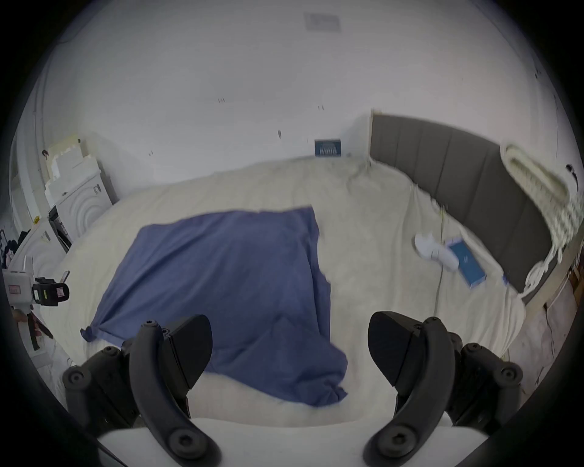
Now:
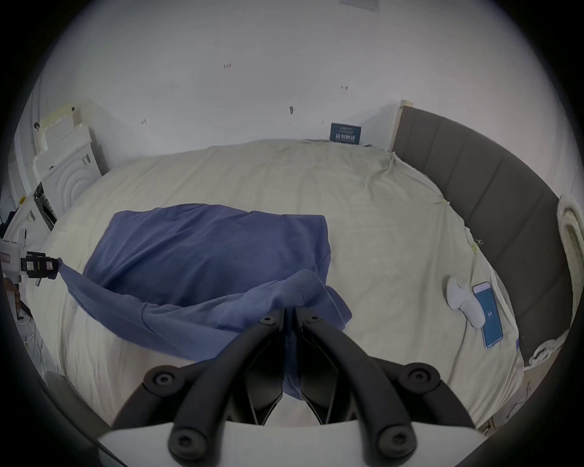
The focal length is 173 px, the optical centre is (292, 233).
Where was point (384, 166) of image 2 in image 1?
[361, 168]
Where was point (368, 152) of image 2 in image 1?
[348, 161]
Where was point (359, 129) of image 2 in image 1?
[338, 141]
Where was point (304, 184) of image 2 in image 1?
[296, 191]
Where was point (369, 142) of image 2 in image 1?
[349, 151]
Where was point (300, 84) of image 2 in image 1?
[284, 111]
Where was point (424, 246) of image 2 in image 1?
[394, 218]
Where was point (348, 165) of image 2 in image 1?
[331, 173]
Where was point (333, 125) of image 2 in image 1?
[316, 142]
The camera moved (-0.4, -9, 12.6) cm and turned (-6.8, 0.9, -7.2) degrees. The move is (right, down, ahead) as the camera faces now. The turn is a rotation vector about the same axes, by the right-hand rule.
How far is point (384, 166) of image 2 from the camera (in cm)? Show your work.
Match in image 1: (361, 168)
Lens distortion: too large to triangulate
Estimated depth ≈ 59.9 cm
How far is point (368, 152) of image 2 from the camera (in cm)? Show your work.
Match in image 1: (348, 161)
Lens distortion: too large to triangulate
Estimated depth ≈ 71.7 cm
